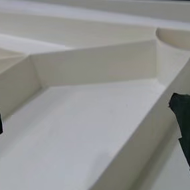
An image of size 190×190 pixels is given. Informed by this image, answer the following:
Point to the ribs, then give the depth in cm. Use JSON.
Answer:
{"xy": [85, 65], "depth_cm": 22.7}

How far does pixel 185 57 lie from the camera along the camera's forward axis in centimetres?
19.9

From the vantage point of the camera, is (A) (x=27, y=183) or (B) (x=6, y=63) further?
(B) (x=6, y=63)

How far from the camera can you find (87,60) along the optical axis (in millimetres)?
224

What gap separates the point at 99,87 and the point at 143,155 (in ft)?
0.285

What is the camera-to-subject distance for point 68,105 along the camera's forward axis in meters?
0.217

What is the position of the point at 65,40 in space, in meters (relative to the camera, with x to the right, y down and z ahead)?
(-0.033, -0.062, 0.303)

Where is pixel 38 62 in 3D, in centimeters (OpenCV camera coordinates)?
(-4.7, -2.8, 22.8)

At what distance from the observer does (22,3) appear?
34.1 centimetres

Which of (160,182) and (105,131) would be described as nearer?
(160,182)

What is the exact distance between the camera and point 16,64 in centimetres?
22.0

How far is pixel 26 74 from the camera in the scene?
22.8cm

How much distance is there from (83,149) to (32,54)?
93mm

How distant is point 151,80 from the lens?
224 mm

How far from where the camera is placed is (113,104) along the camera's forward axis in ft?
0.692

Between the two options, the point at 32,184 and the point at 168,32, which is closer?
the point at 32,184

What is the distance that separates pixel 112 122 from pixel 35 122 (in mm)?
58

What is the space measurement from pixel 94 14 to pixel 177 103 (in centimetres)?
19.8
